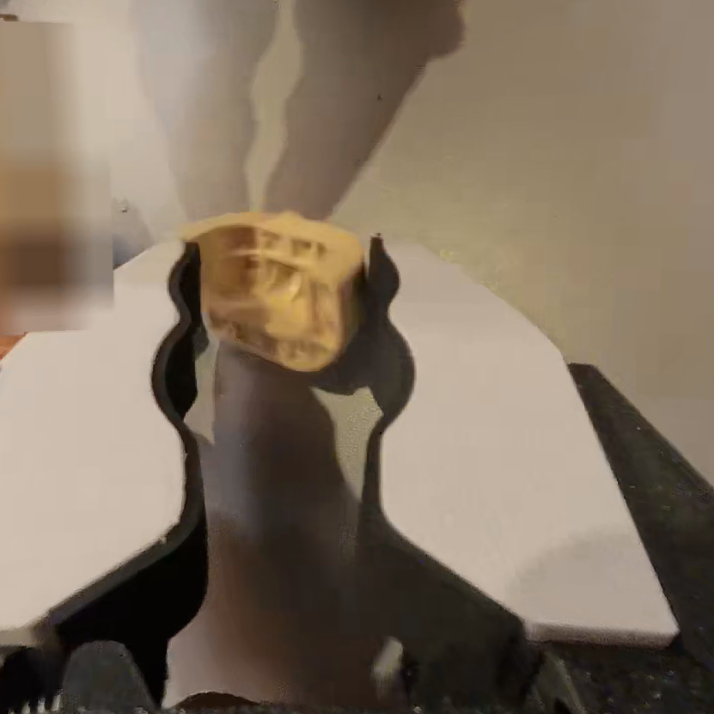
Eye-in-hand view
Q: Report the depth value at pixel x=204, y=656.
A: 151mm.
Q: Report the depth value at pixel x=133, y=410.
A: 84mm.
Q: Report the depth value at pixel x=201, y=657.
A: 151mm.
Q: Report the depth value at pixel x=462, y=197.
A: 154mm.
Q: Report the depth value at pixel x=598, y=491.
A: 80mm.
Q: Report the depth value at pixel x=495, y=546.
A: 73mm.
